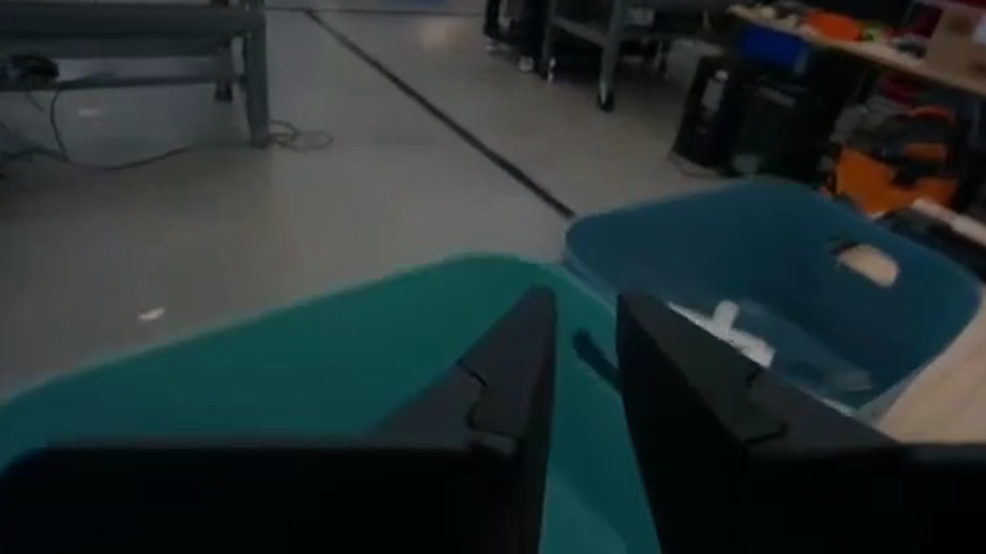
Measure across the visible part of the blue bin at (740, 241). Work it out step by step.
True span ≈ 24.9 cm
Edges: (632, 208), (940, 350)
Span in the image = √((940 − 632)² + (350 − 208)²) = 339 px
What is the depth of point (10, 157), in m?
2.147
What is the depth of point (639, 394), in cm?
9.0
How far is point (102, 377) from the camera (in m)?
0.227
